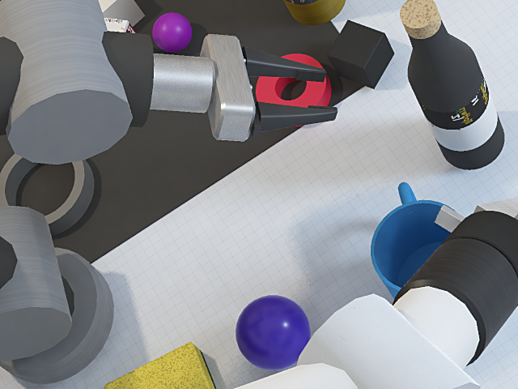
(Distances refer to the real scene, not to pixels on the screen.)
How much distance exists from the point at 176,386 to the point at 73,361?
10.8 centimetres

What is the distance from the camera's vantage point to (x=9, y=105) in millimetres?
1137

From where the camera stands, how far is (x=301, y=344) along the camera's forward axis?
4.318 ft

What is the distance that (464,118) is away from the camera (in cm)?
129.4

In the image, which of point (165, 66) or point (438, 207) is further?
point (438, 207)

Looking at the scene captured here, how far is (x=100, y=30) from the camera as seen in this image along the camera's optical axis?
1.177 meters

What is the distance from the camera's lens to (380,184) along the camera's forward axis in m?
1.402

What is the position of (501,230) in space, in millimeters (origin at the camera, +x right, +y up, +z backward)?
(156, -23, -972)

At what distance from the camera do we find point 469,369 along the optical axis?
1301mm

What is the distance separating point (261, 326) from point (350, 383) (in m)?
0.460

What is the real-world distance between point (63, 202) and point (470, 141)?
42.2 cm

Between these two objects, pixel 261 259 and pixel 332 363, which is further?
pixel 261 259

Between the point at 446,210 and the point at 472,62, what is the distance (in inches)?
10.88

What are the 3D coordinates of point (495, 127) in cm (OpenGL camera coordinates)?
(21.1, 6.0, -134.5)

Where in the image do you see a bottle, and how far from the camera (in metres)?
[451, 89], 1.253 metres

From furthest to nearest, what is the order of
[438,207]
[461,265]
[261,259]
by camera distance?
[261,259], [438,207], [461,265]

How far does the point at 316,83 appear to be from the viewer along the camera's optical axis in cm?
144.5

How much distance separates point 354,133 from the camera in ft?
4.703
